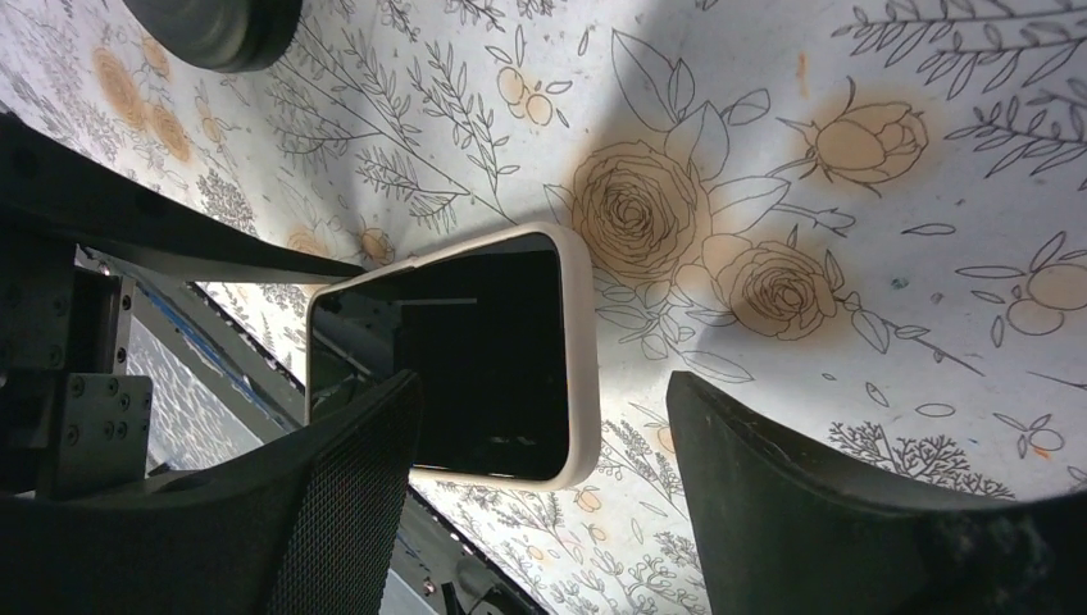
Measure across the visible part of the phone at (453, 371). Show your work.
Actual span ≈ 7.1 cm
Opposite edges: (453, 246), (453, 479)
Span in the image = 479 - 246 = 233 px
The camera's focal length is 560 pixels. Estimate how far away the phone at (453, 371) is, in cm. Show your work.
Distance from the camera = focal length * actual span / span in the image = 560 * 7.1 / 233 = 17.1 cm
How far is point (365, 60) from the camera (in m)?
0.175
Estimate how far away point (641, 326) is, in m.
0.165
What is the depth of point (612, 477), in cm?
21.0
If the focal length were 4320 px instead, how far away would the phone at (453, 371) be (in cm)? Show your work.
Distance from the camera = focal length * actual span / span in the image = 4320 * 7.1 / 233 = 131.6 cm
